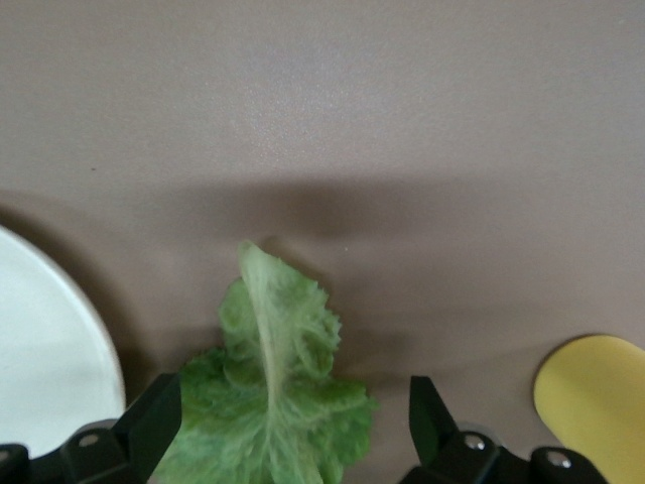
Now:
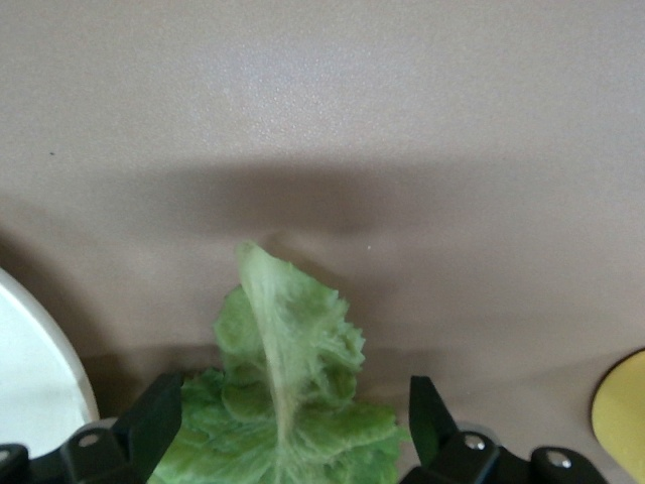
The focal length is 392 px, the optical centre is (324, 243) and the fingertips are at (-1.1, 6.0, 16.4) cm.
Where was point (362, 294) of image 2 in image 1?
[340, 287]
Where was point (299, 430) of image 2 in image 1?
[286, 396]
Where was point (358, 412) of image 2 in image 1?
[336, 386]
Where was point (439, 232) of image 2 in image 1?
[410, 237]
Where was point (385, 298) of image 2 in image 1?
[360, 291]
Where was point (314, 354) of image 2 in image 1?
[299, 334]
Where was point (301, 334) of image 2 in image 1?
[288, 316]
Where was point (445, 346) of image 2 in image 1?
[411, 332]
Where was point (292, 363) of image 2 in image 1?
[280, 340]
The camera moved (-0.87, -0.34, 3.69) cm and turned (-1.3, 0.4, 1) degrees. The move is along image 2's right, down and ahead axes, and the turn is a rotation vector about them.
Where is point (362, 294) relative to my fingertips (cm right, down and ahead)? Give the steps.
Same point in image 1: (340, 287)
Lens distortion: small
Corrected for the turn = (340, 287) rotated by (1.3, -0.4, -1) degrees = (338, 278)
Shift in x = 338 - 362 = -24 px
Pixels from centre = 338 - 324 = 14 px
Depth = (focal length × move right - pixels from centre × move ahead) / shift = (392 × (-0.87) - 14 × 3.69) / (-24) = (-341.04 - 51.66) / (-24) = -392.7 / (-24) = 16.4 cm
Right of the camera = (x - centre x) × depth / focal length = (362 - 324) × 16.4 / 392 = 1.6 cm
Down from the camera = (y - centre y) × depth / focal length = (294 - 243) × 16.4 / 392 = 2.1 cm
Offset = (right, down, depth) - fingertips = (1.6, 2.1, 16.4) - (-1.1, 6.0, 16.4) = (2.7, -3.9, 0.0) cm
Would the fingertips close on that exact spot? no
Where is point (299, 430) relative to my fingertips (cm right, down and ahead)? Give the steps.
Same point in image 1: (286, 396)
Lens distortion: small
Corrected for the turn = (286, 396) rotated by (1.3, -0.4, -1) degrees = (286, 387)
Shift in y = 387 - 430 = -43 px
Pixels from centre = 387 - 243 = 144 px
Depth = (focal length × move down - pixels from centre × move ahead) / shift = (392 × (-0.34) - 144 × 3.69) / (-43) = (-133.28 - 531.36) / (-43) = -664.64 / (-43) = 15.5 cm
Right of the camera = (x - centre x) × depth / focal length = (299 - 324) × 15.5 / 392 = -1.0 cm
Down from the camera = (y - centre y) × depth / focal length = (430 - 243) × 15.5 / 392 = 7.4 cm
Offset = (right, down, depth) - fingertips = (-1.0, 7.4, 15.5) - (-1.1, 6.0, 16.4) = (0.1, 1.4, -0.9) cm
Would the fingertips close on that exact spot? maybe
